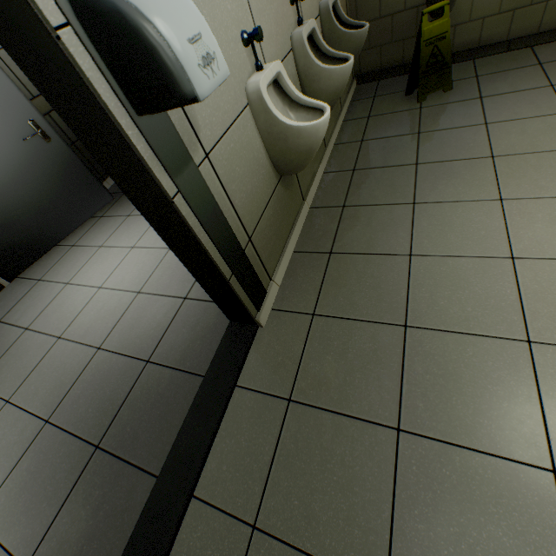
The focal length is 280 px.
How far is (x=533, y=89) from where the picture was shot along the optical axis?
243 cm

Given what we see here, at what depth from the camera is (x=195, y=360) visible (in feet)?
5.59

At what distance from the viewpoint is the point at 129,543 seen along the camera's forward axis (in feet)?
3.90

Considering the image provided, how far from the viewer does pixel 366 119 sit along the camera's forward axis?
2994 mm

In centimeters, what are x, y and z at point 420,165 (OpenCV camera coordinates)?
(115, -90, 223)

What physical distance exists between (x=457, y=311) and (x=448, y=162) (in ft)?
4.48

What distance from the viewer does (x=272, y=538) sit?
1082 millimetres

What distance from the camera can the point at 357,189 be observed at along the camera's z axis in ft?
7.48

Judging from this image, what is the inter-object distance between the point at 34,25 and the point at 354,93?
3.68m

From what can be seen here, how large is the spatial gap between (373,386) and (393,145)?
7.17 ft

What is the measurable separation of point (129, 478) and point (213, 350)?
728mm

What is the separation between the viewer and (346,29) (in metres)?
2.33

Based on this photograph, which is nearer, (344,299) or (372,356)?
(372,356)

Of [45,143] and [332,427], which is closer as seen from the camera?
[332,427]

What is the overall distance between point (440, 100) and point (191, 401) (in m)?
3.47

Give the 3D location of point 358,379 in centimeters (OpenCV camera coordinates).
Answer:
(39, 49, 136)

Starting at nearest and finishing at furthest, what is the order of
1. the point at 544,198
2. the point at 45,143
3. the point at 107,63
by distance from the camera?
the point at 107,63
the point at 544,198
the point at 45,143

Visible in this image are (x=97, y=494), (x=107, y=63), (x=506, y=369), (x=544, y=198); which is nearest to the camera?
(x=107, y=63)

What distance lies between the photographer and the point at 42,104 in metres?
3.21

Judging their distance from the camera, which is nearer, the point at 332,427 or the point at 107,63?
the point at 107,63

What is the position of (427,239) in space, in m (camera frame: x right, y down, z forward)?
(0.95, -0.24, 1.76)

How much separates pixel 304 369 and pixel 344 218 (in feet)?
3.91

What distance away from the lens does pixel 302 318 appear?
1666mm
